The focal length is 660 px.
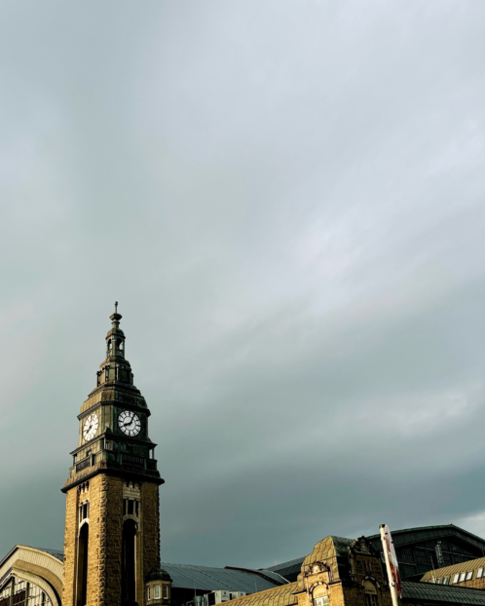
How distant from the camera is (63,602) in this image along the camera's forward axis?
64367 mm

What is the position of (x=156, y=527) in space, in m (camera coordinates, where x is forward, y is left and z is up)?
(66.56, 8.88, -23.25)

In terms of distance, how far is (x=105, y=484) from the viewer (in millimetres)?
64811

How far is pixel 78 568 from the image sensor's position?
64.5 meters

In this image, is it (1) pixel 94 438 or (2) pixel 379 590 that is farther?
(1) pixel 94 438

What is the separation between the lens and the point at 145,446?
70372 mm

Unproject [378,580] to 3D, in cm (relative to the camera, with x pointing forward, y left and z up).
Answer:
(4845, -1019, -2091)

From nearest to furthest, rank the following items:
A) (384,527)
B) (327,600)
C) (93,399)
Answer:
(384,527)
(327,600)
(93,399)

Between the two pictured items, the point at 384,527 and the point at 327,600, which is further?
the point at 327,600

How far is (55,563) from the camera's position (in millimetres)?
69628

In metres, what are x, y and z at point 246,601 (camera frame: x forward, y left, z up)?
(56.76, -0.38, -26.44)

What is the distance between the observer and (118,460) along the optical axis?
6702cm

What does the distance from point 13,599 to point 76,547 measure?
50.4ft

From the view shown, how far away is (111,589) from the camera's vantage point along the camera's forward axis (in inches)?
2374

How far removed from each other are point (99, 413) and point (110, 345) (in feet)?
34.0

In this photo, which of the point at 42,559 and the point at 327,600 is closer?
the point at 327,600

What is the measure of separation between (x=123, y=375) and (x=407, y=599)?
39304 millimetres

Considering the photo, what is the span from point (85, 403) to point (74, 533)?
14514mm

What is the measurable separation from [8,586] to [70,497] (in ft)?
55.1

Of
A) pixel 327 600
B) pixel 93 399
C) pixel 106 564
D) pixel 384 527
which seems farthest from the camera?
pixel 93 399

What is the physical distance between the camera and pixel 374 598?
4809 centimetres

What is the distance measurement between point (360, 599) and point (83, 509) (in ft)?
106

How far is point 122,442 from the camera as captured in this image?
68.9 meters
